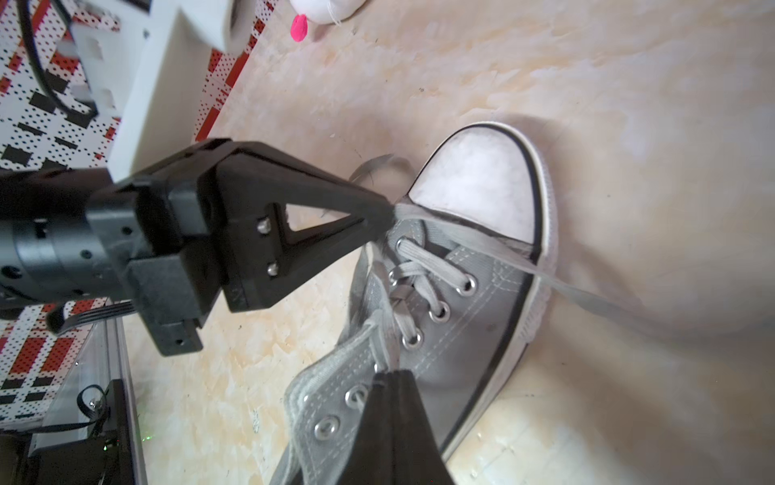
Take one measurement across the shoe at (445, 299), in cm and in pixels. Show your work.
Real size ≈ 15.2 cm
Edge pixels: (289, 444), (554, 200)
Size in the image = √((554 - 289)² + (444 - 200)²) = 360 px
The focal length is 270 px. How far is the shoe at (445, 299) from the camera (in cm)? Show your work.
Depth = focal length × real size / size in the image = 270 × 15.2 / 360 = 11.4 cm
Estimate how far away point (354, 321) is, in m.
0.134
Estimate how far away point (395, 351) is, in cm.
12.1
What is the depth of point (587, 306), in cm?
12.8
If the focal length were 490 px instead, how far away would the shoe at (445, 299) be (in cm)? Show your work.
Depth = focal length × real size / size in the image = 490 × 15.2 / 360 = 20.7 cm
